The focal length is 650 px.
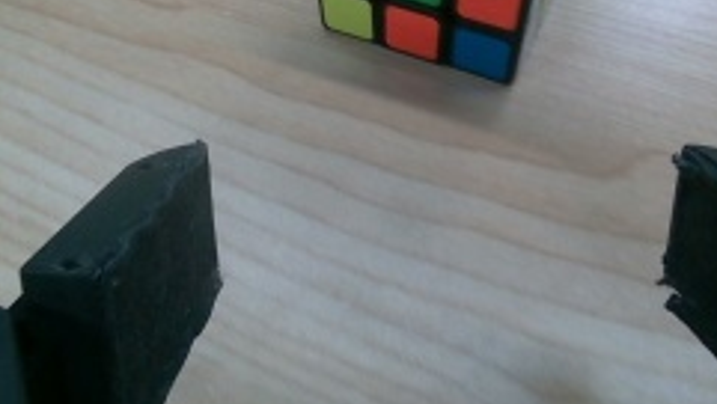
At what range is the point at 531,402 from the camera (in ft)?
0.427

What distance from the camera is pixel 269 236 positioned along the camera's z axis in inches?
5.92

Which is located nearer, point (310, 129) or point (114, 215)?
point (114, 215)

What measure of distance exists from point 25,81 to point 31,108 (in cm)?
1.0

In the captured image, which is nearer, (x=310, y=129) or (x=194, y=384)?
(x=194, y=384)

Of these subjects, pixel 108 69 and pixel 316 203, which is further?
pixel 108 69

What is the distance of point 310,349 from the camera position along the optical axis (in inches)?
5.41

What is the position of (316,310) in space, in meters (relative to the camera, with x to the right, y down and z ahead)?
(-0.009, 0.023, 0.141)

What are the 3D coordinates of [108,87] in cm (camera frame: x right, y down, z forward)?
(-6.7, -3.1, 17.4)

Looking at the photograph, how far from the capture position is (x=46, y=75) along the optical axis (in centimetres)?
17.7

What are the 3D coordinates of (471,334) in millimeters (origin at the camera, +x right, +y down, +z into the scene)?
(24, 27, 137)

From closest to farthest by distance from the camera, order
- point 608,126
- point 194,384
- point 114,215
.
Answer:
1. point 114,215
2. point 194,384
3. point 608,126

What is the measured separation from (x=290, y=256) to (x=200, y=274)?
58 millimetres

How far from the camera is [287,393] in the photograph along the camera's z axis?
133 millimetres

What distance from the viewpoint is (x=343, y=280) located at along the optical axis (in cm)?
14.4

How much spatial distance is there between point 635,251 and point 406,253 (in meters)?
0.052

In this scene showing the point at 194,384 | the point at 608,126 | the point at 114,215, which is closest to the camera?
the point at 114,215

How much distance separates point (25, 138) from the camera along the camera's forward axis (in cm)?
16.7

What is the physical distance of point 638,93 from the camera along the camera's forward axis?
0.165 meters

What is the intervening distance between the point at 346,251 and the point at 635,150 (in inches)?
2.98

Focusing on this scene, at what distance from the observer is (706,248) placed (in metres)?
0.086

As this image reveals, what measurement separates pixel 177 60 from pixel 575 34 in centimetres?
11.1

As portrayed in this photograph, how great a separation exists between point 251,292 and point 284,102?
5.2 centimetres
